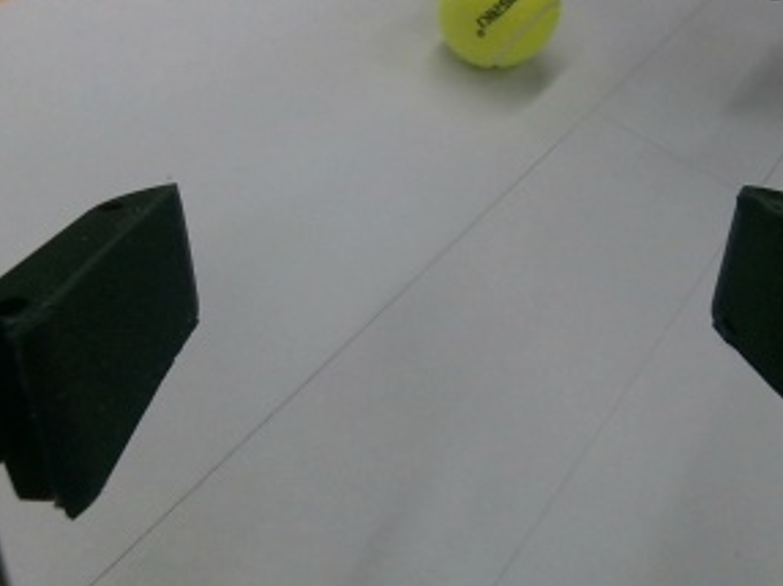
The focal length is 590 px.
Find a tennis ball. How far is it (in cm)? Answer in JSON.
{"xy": [500, 1], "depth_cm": 28.6}
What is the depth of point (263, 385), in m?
0.210
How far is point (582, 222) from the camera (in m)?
0.272
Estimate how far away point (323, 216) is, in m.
0.260
